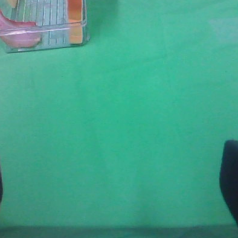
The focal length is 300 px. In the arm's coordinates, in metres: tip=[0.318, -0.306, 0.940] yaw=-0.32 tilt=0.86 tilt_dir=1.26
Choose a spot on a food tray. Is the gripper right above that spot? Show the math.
Food tray: at (42, 9)
Going straight down, the gripper lands at: (102, 218)
Error right in the image ≈ -0.095 m
Error up in the image ≈ 0.308 m
Image right, in the arm's axes = (cos(yaw), sin(yaw)) = (cos(-0.32), sin(-0.32)) = (0.949, -0.315)
Image up, in the arm's axes = (-sin(yaw), cos(yaw)) = (0.315, 0.949)
Move = error right × image right + error up × image up = -0.095 × (0.949, -0.315) + 0.308 × (0.315, 0.949) = (0.007, 0.322) m
Goal = tip + move = (0.318, -0.306) + (0.007, 0.322) = (0.325, 0.016) m
Length of the move = √(0.007² + 0.322²) = 0.322 m
Lined up (within 0.02 m)? 0.322 ≥ 0.02, so no
